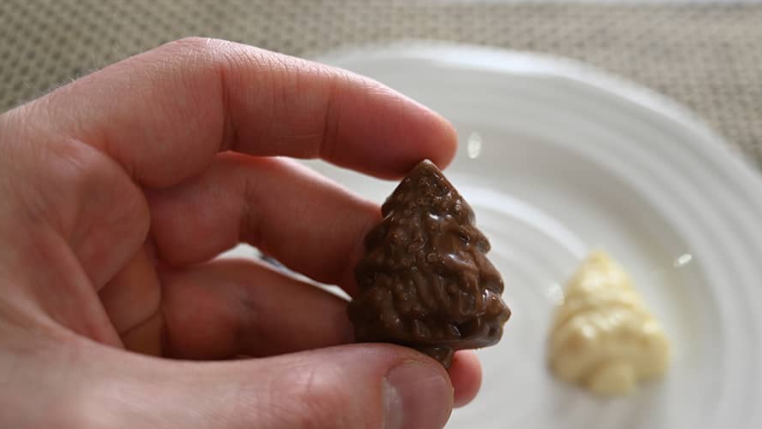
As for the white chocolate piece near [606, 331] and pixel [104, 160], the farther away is the white chocolate piece near [606, 331].
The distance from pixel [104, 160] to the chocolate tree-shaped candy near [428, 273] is 6.0cm.
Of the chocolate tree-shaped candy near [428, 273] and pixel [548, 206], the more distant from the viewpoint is pixel [548, 206].
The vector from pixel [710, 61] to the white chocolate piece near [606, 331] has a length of 12.7cm.
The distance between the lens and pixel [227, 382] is 18.5cm.
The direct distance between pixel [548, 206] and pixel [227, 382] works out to 14.1cm.
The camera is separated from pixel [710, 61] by 35.4cm.
